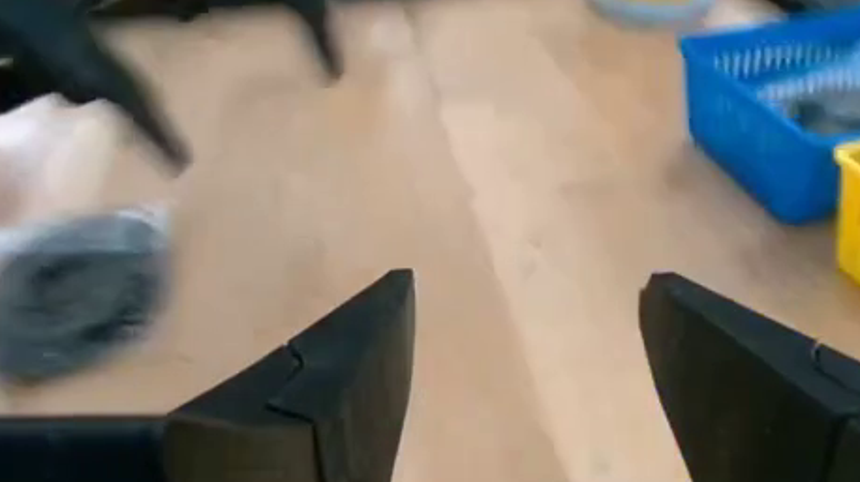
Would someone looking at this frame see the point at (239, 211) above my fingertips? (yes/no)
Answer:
yes
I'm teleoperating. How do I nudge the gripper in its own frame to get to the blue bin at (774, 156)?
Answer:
0.130 m to the right, 0.030 m down and 0.177 m forward
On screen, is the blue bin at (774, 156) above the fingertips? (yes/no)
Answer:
yes
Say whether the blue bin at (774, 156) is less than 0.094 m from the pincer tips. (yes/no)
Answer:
no
